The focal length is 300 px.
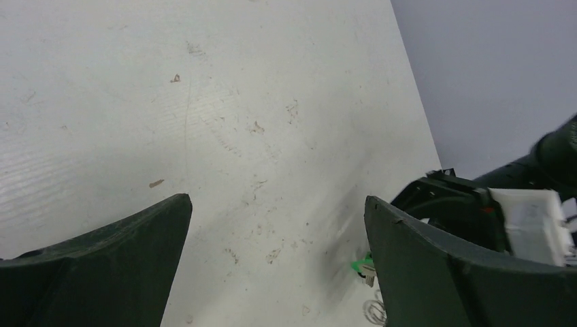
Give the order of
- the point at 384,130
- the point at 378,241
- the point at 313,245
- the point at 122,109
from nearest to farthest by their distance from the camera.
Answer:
the point at 378,241
the point at 122,109
the point at 313,245
the point at 384,130

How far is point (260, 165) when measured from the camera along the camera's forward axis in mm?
311

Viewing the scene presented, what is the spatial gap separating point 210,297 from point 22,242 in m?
0.135

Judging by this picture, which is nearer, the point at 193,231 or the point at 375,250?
the point at 375,250

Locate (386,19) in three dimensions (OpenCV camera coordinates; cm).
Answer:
(22.7, -33.5, 66.4)

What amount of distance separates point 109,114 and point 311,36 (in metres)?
0.306

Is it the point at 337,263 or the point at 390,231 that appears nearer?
the point at 390,231

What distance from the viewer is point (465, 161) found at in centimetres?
82.0

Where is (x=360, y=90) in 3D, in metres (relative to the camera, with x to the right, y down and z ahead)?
(0.128, -0.133, 0.509)

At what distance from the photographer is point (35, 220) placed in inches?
6.75

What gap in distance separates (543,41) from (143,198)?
0.829 meters

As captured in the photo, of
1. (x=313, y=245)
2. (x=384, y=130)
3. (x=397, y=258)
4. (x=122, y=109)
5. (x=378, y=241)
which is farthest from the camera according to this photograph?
(x=384, y=130)

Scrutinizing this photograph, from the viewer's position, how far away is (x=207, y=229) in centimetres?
25.3

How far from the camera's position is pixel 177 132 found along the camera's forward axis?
247mm

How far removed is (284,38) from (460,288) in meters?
0.366

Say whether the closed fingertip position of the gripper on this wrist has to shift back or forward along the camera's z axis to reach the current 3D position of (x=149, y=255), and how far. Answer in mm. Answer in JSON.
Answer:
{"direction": "back", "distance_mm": 44}

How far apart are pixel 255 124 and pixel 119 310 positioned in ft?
0.802

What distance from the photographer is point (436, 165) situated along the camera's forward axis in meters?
0.763

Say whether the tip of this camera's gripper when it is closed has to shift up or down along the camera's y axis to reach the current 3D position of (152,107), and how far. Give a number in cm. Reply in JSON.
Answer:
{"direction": "up", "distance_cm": 6.4}

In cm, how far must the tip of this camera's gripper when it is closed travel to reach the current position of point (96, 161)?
13.7

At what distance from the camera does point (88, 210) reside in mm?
192

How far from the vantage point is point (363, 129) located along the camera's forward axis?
19.49 inches

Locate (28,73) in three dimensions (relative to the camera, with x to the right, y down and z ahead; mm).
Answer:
(-159, -58, 180)

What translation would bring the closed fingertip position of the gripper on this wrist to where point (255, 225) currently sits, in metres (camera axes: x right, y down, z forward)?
(-0.026, 0.041, 0.144)

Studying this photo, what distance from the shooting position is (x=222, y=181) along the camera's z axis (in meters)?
0.273

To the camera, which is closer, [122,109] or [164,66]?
[122,109]
